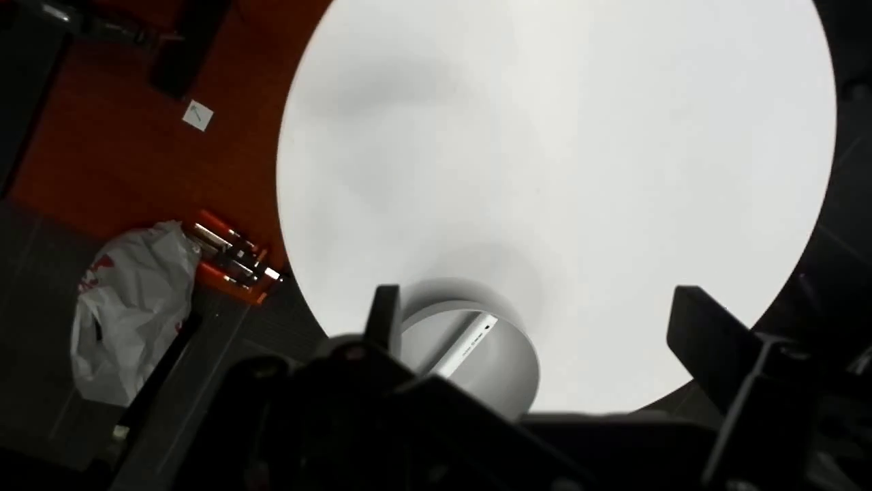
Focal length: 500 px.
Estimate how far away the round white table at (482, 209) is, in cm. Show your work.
Physical size ≈ 61.2 cm
Opposite edges: (278, 209), (820, 209)
Size in pixels = 820 - 278 = 542 px
Distance from the camera = focal length * physical size / size in pixels = 500 * 61.2 / 542 = 56.5 cm
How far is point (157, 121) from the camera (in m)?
1.120
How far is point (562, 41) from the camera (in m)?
0.479
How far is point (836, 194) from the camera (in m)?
1.603
